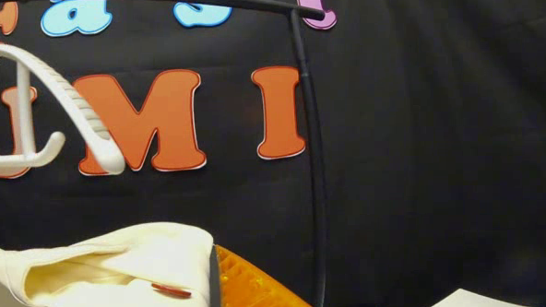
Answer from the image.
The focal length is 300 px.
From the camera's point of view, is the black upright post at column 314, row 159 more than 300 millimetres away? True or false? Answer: True
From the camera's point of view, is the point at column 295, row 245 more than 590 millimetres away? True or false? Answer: True
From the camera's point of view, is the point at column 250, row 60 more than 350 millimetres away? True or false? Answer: True
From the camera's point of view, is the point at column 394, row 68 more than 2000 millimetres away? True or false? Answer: False
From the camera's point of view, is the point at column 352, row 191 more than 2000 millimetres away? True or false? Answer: False
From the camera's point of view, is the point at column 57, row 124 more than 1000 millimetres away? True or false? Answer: False
